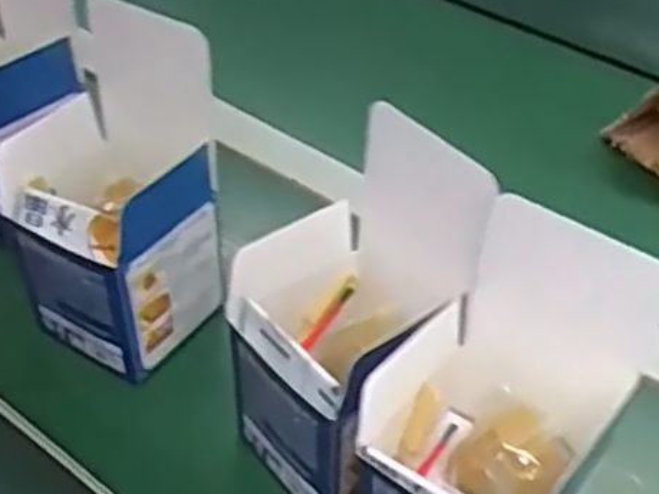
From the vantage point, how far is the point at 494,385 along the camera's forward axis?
433mm

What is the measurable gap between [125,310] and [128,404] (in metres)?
0.07

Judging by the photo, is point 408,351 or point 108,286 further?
point 108,286

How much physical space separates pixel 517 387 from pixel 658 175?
1.066 feet

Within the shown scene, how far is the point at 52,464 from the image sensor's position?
0.48m

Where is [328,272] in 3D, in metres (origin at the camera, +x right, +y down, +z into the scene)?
(-0.001, 0.013, 0.467)

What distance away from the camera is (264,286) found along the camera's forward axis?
45.4 centimetres

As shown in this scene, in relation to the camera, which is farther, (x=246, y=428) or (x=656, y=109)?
(x=656, y=109)

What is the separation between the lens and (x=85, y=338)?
51.8cm

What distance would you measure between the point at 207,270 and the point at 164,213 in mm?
60

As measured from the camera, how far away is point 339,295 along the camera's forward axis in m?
0.48

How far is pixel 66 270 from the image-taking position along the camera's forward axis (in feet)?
1.60

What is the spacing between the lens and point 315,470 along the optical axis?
438mm

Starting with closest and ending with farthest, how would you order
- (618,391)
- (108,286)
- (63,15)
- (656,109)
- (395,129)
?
(618,391) → (395,129) → (108,286) → (656,109) → (63,15)

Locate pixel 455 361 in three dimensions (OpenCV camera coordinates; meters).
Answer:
(0.060, 0.055, 0.439)

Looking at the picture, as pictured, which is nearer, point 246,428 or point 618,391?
point 618,391

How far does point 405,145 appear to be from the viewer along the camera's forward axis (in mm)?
418

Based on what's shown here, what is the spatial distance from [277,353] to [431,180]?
10.8cm

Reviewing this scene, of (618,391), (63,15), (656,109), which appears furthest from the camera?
(63,15)

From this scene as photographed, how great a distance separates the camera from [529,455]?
1.276 feet

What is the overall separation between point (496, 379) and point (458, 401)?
0.03 metres

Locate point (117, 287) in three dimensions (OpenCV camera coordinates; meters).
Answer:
(-0.109, 0.021, 0.479)

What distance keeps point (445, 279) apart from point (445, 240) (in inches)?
0.73
